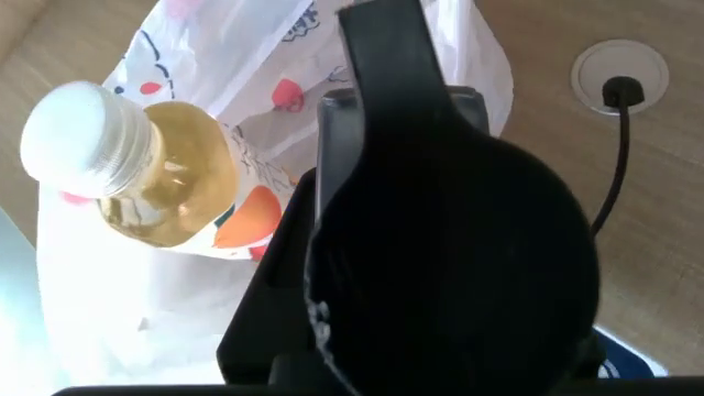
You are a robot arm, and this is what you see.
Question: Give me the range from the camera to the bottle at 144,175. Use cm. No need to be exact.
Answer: Depth: 14 cm.

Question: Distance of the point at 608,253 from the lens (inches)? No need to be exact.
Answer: The depth is 9 in.

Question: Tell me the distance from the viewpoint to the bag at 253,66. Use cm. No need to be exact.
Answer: Its depth is about 22 cm.

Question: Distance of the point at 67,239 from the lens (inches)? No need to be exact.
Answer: It's roughly 9 in from the lens.

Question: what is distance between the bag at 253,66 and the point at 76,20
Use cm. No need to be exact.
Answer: Roughly 37 cm in a straight line.

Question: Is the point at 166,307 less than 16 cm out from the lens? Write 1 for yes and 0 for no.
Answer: 0

